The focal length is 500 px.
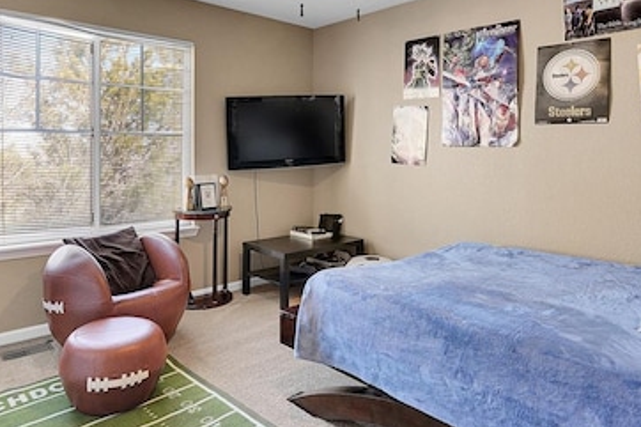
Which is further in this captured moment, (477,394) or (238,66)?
(238,66)

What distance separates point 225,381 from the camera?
9.28ft

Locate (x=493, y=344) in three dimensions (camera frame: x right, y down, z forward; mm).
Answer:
(598, 445, 1882)

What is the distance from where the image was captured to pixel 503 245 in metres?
3.69

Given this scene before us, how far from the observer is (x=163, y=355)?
2594 mm

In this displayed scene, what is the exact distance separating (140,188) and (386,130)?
6.91ft

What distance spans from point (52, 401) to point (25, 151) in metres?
1.64

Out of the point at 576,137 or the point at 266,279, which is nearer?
the point at 576,137

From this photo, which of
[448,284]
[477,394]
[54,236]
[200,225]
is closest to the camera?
[477,394]

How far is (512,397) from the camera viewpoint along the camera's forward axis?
1.80 metres

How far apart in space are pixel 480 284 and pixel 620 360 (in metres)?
0.85

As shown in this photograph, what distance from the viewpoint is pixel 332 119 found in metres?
4.60

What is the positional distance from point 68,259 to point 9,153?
99cm

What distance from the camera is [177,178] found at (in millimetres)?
4109

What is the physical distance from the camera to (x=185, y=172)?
412cm

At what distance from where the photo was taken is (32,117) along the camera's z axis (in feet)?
10.7

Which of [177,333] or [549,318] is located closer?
[549,318]

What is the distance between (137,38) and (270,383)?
2.63m

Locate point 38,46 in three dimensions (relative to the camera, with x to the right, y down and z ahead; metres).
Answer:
(-1.94, -1.14, 3.21)

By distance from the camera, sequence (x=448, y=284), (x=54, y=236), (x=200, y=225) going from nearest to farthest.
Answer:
(x=448, y=284)
(x=54, y=236)
(x=200, y=225)

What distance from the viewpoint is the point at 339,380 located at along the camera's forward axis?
2890 millimetres

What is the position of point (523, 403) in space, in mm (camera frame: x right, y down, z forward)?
(652, 601, 1777)

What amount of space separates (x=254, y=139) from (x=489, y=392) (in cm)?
299
